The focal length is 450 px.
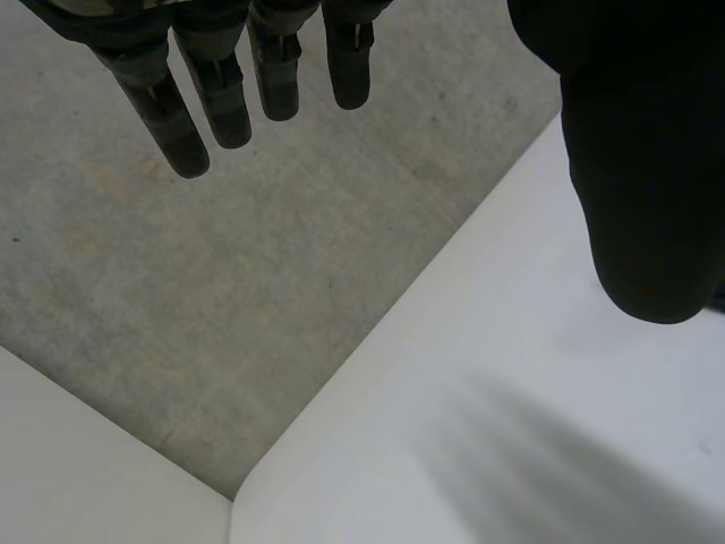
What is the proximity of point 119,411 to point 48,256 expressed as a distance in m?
0.246

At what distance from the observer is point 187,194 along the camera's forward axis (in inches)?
25.37

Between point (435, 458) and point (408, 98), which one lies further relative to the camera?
point (408, 98)

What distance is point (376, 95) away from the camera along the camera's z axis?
69.0 centimetres

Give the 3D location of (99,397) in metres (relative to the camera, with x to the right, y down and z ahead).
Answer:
(-0.390, 0.179, 0.651)

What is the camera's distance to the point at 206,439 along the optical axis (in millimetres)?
690

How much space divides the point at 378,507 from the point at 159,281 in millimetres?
445

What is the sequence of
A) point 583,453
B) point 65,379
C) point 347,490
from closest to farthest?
1. point 583,453
2. point 347,490
3. point 65,379

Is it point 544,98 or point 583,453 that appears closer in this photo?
point 583,453

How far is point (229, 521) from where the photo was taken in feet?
2.093

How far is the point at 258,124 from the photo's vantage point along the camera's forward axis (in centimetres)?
65.4

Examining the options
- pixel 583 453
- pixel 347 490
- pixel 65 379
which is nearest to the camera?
pixel 583 453

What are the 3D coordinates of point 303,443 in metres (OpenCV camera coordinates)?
(-0.086, 0.237, 0.627)

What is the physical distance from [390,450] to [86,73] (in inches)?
24.55

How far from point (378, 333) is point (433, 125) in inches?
13.57

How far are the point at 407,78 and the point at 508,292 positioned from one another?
0.392 meters

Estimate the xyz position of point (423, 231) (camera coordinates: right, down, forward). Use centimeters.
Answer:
(9.7, -7.2, 72.9)

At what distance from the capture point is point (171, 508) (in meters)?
0.594

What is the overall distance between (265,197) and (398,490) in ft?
1.465

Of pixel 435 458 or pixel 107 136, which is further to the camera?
pixel 107 136

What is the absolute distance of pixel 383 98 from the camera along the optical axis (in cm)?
69.3

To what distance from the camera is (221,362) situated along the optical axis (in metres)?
0.683

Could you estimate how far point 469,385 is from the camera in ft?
1.459
